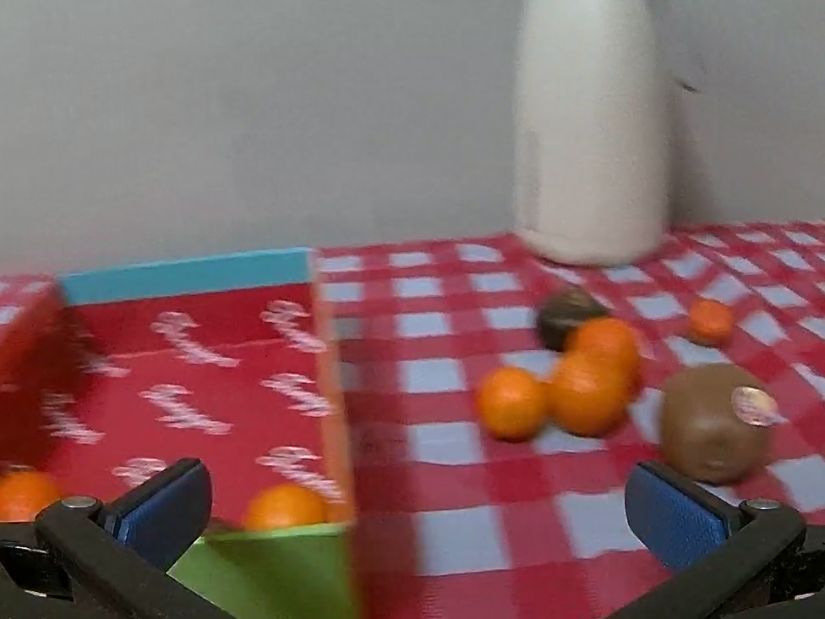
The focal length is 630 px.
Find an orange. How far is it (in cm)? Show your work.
Position in the image: (512, 397)
Edge pixels: (512, 366), (512, 440)
Size in pixels = 440 - 366 = 74 px
Real size ≈ 3.2 cm
Depth = focal length · real size / size in pixels = 630 · 3.2 / 74 = 27.2 cm
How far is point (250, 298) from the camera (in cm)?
35.5
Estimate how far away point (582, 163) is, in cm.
42.8
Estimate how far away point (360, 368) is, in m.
0.340
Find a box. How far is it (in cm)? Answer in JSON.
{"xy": [99, 378], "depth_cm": 32.9}
